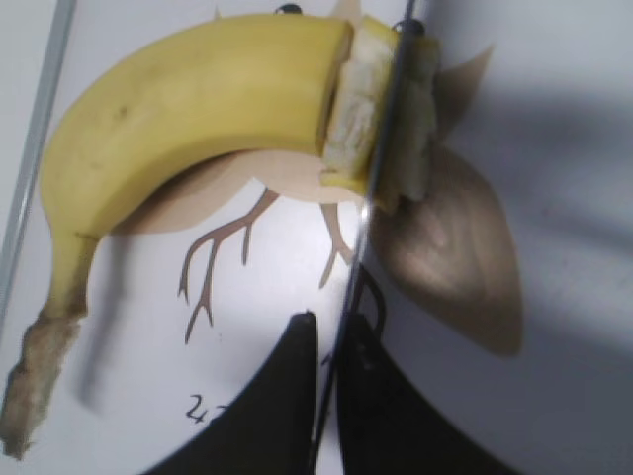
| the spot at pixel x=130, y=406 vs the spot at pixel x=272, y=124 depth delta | 4.2 cm |
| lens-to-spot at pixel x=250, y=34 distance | 12.3 cm |
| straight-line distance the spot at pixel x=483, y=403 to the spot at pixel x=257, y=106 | 10.0 cm |
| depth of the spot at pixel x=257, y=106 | 12.3 cm |
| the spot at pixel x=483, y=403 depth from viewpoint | 13.4 cm |
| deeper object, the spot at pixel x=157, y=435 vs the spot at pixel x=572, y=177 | the spot at pixel x=157, y=435 |
